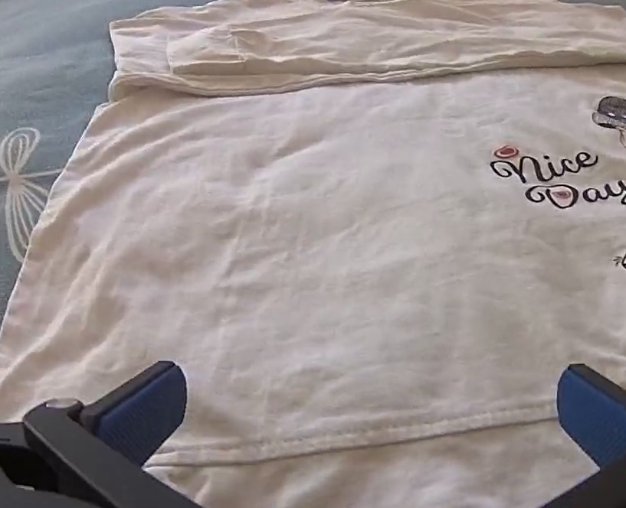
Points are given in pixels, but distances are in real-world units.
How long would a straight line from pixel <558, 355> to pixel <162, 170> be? 20.2cm
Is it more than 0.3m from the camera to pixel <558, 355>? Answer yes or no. no
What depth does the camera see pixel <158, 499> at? 7.0cm
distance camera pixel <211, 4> 47.7cm
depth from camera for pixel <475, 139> 29.4cm
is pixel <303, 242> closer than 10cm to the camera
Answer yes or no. no
